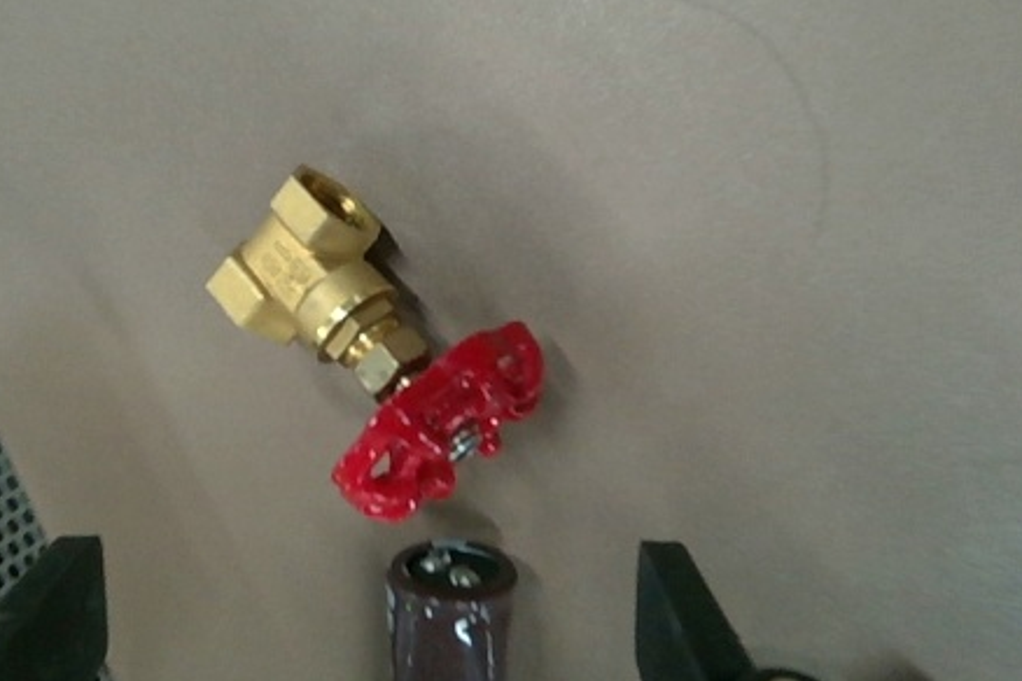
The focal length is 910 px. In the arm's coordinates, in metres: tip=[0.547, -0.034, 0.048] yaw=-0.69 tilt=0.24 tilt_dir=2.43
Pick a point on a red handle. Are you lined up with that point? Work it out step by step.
Red handle: pixel (416, 437)
Spot straight below the gripper: (406, 535)
Error right in the image ≈ 0.007 m
Error up in the image ≈ 0.026 m
Image right, in the arm's axes = (cos(yaw), sin(yaw)) = (cos(-0.69), sin(-0.69)) = (0.771, -0.637)
Image up, in the arm's axes = (-sin(yaw), cos(yaw)) = (0.637, 0.771)
Move = error right × image right + error up × image up = 0.007 × (0.771, -0.637) + 0.026 × (0.637, 0.771) = (0.022, 0.016) m
Target = tip + move = (0.547, -0.034) + (0.022, 0.016) = (0.569, -0.018) m
Length of the move = √(0.022² + 0.016²) = 0.027 m
Lined up (within 0.02 m)? 0.027 ≥ 0.02, so no
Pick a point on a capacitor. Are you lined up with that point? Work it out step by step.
Capacitor: pixel (449, 670)
Spot straight below the gripper: (406, 535)
Error right in the image ≈ 0.006 m
Error up in the image ≈ -0.035 m
Image right, in the arm's axes = (cos(yaw), sin(yaw)) = (cos(-0.69), sin(-0.69)) = (0.771, -0.637)
Image up, in the arm's axes = (-sin(yaw), cos(yaw)) = (0.637, 0.771)
Move = error right × image right + error up × image up = 0.006 × (0.771, -0.637) + (-0.035) × (0.637, 0.771) = (-0.018, -0.031) m
Target = tip + move = (0.547, -0.034) + (-0.018, -0.031) = (0.529, -0.065) m
Length of the move = √((-0.018)² + (-0.031)²) = 0.036 m
Lined up (within 0.02 m)? 0.036 ≥ 0.02, so no
